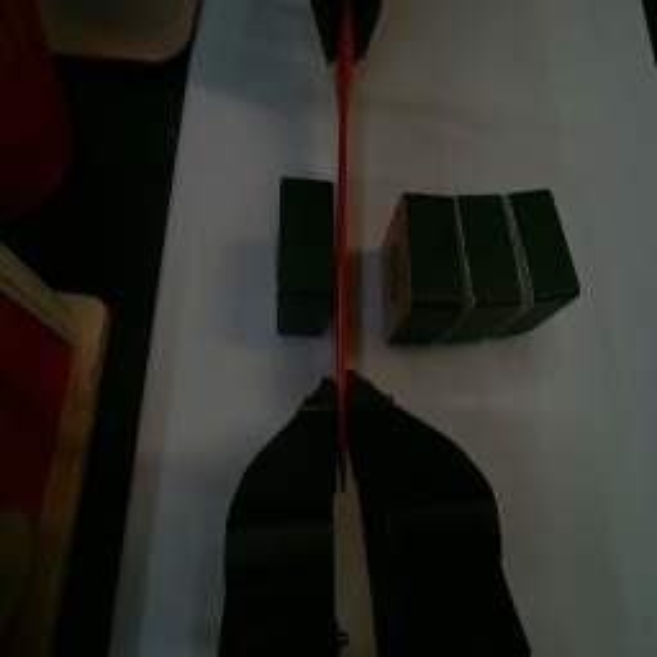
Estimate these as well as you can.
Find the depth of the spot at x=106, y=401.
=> 14.3 cm
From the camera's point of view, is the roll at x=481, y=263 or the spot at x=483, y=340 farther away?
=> the spot at x=483, y=340
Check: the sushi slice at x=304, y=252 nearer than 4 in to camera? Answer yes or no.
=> no
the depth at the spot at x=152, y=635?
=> 12.7 cm
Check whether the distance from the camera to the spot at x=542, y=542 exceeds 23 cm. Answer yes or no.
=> no
